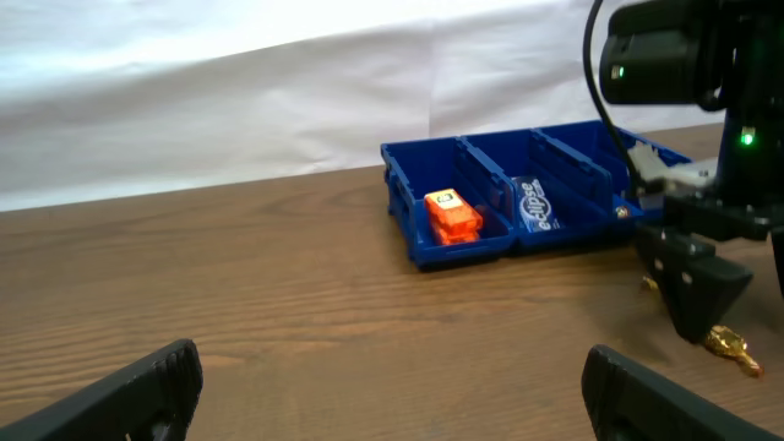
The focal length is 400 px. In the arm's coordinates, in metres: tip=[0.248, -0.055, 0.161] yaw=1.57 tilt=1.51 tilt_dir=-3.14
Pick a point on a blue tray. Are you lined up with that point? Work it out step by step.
Blue tray: pixel (466, 250)
Where the gripper would land, going straight down: below the picture
Gap right in the picture: about 0.058 m
Gap up in the picture: about 0.255 m
Picture right, in the arm's axes = (cos(yaw), sin(yaw)) = (cos(1.57), sin(1.57)) = (0.001, 1.000)
Picture up, in the arm's axes = (-sin(yaw), cos(yaw)) = (-1.000, 0.001)
Move = gap right * picture right + gap up * picture up = 0.058 * (0.001, 1.000) + 0.255 * (-1.000, 0.001) = (-0.255, 0.058) m
Goal = tip + move = (0.248, -0.055) + (-0.255, 0.058) = (-0.007, 0.003) m
Length of the move = sqrt((-0.255)^2 + 0.058^2) = 0.262 m
Lined up (within 0.02 m)? 0.262 >= 0.02, so no
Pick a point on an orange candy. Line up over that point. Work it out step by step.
Orange candy: pixel (452, 214)
Where the gripper would land, going straight down: below the picture
Gap right in the picture: about 0.047 m
Gap up in the picture: about 0.288 m
Picture right, in the arm's axes = (cos(yaw), sin(yaw)) = (cos(1.57), sin(1.57)) = (0.001, 1.000)
Picture up, in the arm's axes = (-sin(yaw), cos(yaw)) = (-1.000, 0.001)
Move = gap right * picture right + gap up * picture up = 0.047 * (0.001, 1.000) + 0.288 * (-1.000, 0.001) = (-0.288, 0.047) m
Goal = tip + move = (0.248, -0.055) + (-0.288, 0.047) = (-0.040, -0.008) m
Length of the move = sqrt((-0.288)^2 + 0.047^2) = 0.292 m
Lined up already (within 0.02 m)? 0.292 >= 0.02, so no
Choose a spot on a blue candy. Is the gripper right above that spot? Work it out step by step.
Blue candy: pixel (537, 203)
Where the gripper would land, going straight down: below the picture
Gap right in the picture: about 0.138 m
Gap up in the picture: about 0.317 m
Picture right, in the arm's axes = (cos(yaw), sin(yaw)) = (cos(1.57), sin(1.57)) = (0.001, 1.000)
Picture up, in the arm's axes = (-sin(yaw), cos(yaw)) = (-1.000, 0.001)
Move = gap right * picture right + gap up * picture up = 0.138 * (0.001, 1.000) + 0.317 * (-1.000, 0.001) = (-0.317, 0.138) m
Goal = tip + move = (0.248, -0.055) + (-0.317, 0.138) = (-0.069, 0.083) m
Length of the move = sqrt((-0.317)^2 + 0.138^2) = 0.346 m
Lined up (within 0.02 m)? 0.346 >= 0.02, so no
